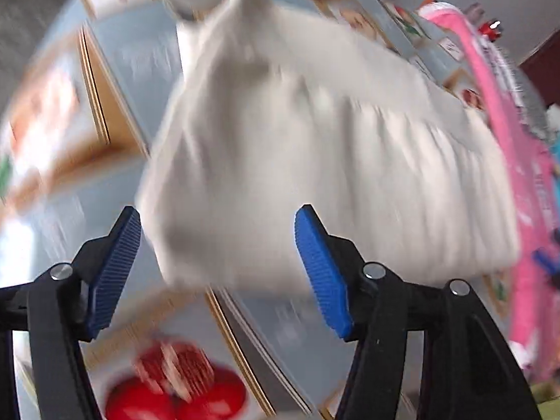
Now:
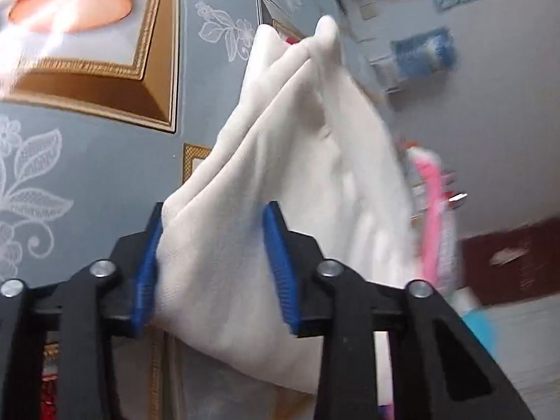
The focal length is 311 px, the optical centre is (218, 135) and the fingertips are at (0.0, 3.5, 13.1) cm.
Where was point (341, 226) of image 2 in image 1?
[327, 142]
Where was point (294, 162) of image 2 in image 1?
[243, 118]
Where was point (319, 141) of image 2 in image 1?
[269, 83]
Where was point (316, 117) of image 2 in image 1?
[253, 69]
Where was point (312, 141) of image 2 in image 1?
[260, 88]
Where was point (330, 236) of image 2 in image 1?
[311, 160]
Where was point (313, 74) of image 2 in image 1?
[227, 45]
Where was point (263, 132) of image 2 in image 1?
[186, 124]
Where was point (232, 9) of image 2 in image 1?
[150, 33]
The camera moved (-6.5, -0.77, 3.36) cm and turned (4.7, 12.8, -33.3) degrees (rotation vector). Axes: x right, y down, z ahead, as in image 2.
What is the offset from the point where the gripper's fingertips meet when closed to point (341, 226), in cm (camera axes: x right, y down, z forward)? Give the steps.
Same point in image 1: (327, 142)
Lens distortion: large, but it has little effect on this depth
Corrected for the turn = (327, 142) rotated by (-4.7, -12.8, 33.3) degrees = (230, 203)
Shift in x = 230 - 341 = -111 px
Pixels from centre = 230 - 218 = 12 px
Depth = (focal length * move right - pixels from centre * move ahead) / shift = (311 * (-6.5) - 12 * 3.36) / (-111) = (-2021.5 - 40.32) / (-111) = -2061.82 / (-111) = 18.6 cm
Right of the camera ~ 8.1 cm
Down from the camera ~ 6.0 cm
Offset = (right, down, depth) - fingertips = (8.1, 6.0, 18.6) - (0.0, 3.5, 13.1) = (8.1, 2.5, 5.5) cm
Between the fingers? no
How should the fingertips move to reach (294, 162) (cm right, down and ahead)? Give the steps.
Same point in image 1: (243, 118)
Lens distortion: small
Corrected for the turn = (243, 118) rotated by (-4.7, -12.8, 33.3) degrees = (175, 139)
Shift in x = 175 - 294 = -119 px
Pixels from centre = 175 - 218 = -43 px
Depth = (focal length * move right - pixels from centre * move ahead) / shift = (311 * (-6.5) - (-43) * 3.36) / (-119) = (-2021.5 - (-144.48)) / (-119) = -1877.02 / (-119) = 15.8 cm
Right of the camera = (x - centre x) * depth / focal length = (294 - 218) * 15.8 / 311 = 3.9 cm
Down from the camera = (y - centre y) * depth / focal length = (162 - 135) * 15.8 / 311 = 1.4 cm
Offset = (right, down, depth) - fingertips = (3.9, 1.4, 15.8) - (0.0, 3.5, 13.1) = (3.9, -2.1, 2.7) cm
Between the fingers? no
